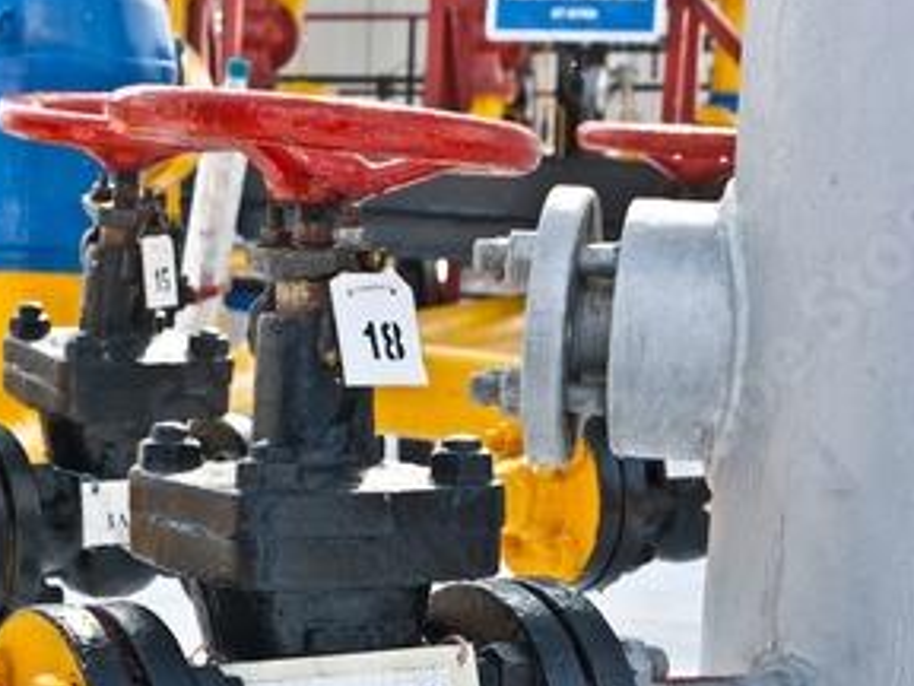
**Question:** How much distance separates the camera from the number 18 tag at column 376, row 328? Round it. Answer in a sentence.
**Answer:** In this image, the depth of the number 18 tag at column 376, row 328 is roughly 1.6 m.

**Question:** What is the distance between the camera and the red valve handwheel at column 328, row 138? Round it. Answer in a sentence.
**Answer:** The red valve handwheel at column 328, row 138 appears at a camera distance of 1.5 m.

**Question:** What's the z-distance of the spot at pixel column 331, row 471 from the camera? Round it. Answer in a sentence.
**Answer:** The distance from the camera to the spot at pixel column 331, row 471 is 1.6 m.

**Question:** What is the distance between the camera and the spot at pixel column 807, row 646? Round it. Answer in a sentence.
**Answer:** The camera is separated from the spot at pixel column 807, row 646 by 1.5 m.

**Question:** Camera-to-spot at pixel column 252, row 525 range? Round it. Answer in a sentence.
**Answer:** Measured from the camera, the spot at pixel column 252, row 525 is 1.5 m away.

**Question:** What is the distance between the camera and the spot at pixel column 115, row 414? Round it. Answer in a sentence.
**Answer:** The estimated depth of the spot at pixel column 115, row 414 from the camera is 2.2 m.

